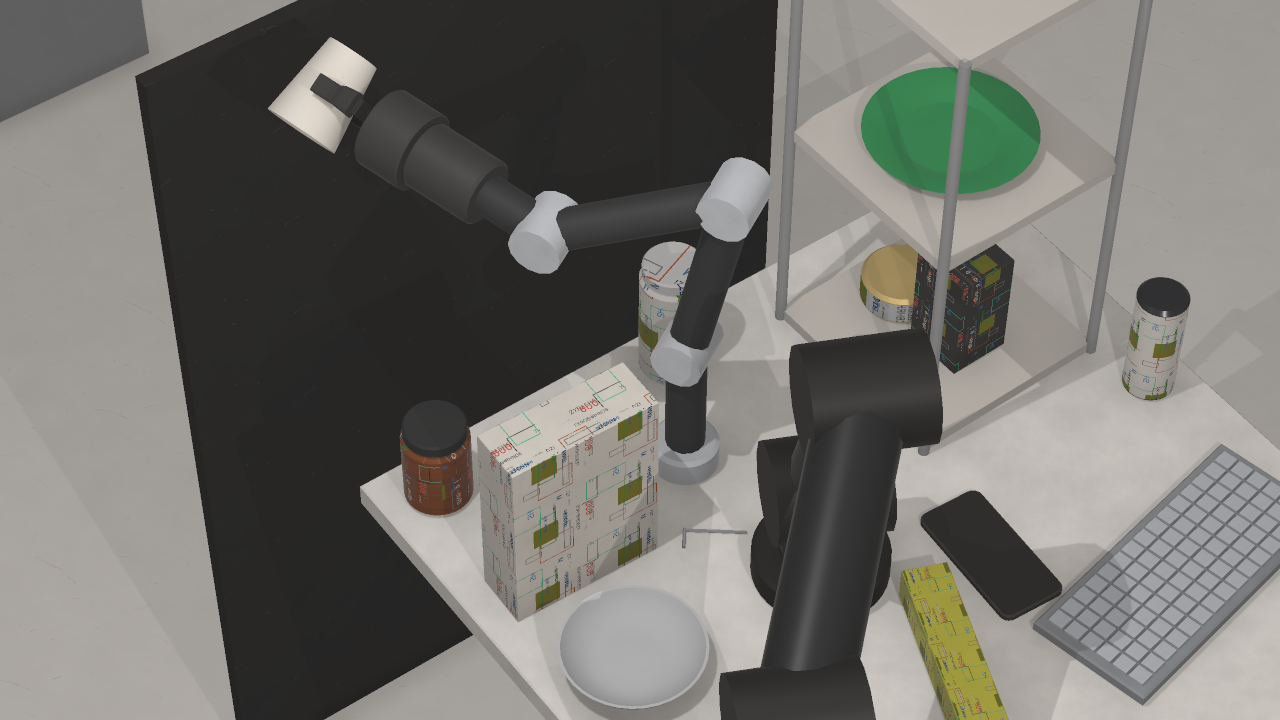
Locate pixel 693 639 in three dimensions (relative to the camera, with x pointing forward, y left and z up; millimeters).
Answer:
(3095, -50, -264)

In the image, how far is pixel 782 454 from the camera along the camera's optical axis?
3033mm

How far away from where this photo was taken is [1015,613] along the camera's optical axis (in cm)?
312.7

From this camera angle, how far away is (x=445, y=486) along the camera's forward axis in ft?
10.413

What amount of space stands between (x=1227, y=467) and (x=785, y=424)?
1.439ft

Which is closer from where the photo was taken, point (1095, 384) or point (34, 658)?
point (1095, 384)

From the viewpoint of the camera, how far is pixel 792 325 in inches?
132.83

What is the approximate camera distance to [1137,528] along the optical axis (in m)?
3.187

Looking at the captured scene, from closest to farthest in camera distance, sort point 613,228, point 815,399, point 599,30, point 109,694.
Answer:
1. point 815,399
2. point 613,228
3. point 599,30
4. point 109,694

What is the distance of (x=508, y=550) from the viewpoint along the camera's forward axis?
3.059m

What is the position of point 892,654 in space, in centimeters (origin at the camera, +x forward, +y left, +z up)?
(310.5, -23.9, -27.9)

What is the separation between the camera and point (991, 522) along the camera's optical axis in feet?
10.495

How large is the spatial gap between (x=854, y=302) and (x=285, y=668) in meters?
0.995

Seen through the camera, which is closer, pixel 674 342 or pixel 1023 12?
pixel 1023 12

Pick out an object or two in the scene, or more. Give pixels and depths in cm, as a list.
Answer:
- hex key (708, 531): 319.8 cm
- box (967, 305): 324.6 cm

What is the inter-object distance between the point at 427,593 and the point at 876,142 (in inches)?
45.84

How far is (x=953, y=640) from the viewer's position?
10.058 ft

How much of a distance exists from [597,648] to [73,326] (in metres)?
1.662
